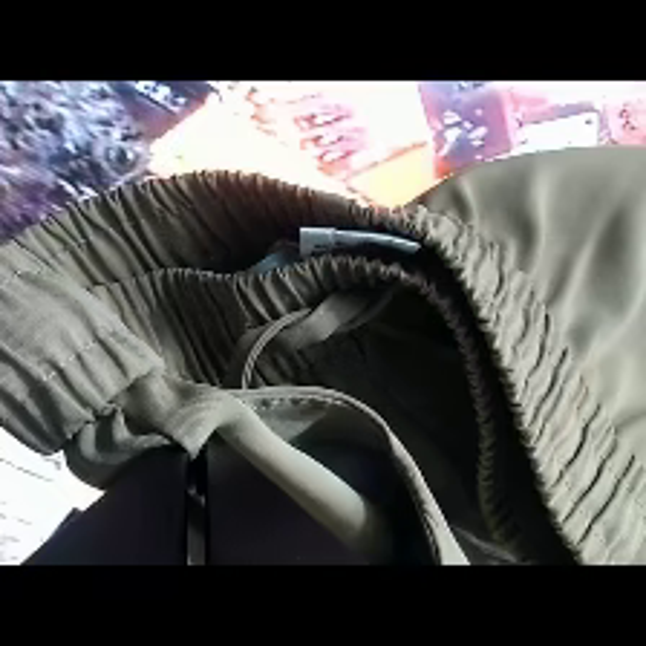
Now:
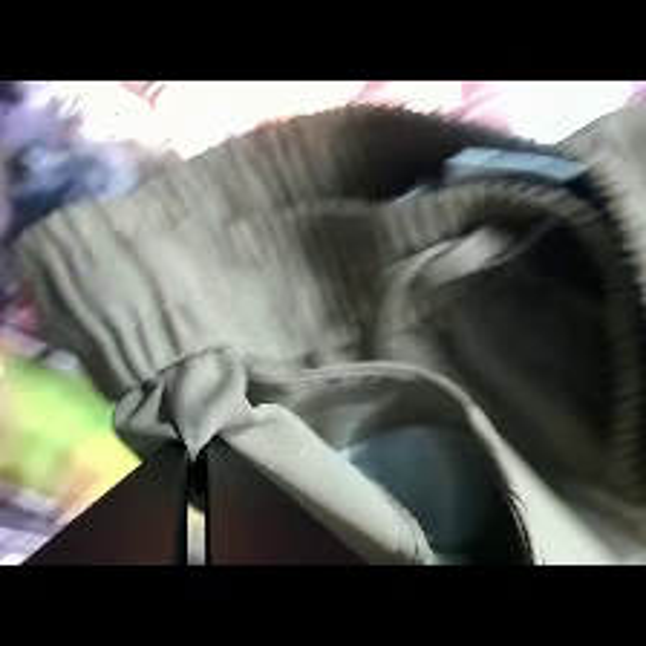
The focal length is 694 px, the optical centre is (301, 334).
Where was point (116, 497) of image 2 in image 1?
on the gripper
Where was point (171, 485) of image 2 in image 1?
on the gripper
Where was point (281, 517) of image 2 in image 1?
on the gripper
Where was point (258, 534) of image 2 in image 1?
on the gripper
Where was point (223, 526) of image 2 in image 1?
on the gripper
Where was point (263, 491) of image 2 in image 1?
on the gripper
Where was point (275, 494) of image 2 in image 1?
on the gripper
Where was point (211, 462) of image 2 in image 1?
on the gripper
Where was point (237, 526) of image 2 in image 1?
on the gripper
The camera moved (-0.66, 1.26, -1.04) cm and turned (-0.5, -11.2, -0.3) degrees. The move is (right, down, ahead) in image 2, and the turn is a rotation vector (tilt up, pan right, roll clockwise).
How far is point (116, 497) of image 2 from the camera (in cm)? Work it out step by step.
In image 1: it moves with the camera, so can't triangulate
Estimated depth: about 12.0 cm
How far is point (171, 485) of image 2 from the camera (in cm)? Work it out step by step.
In image 1: it moves with the camera, so can't triangulate
Estimated depth: about 12.6 cm
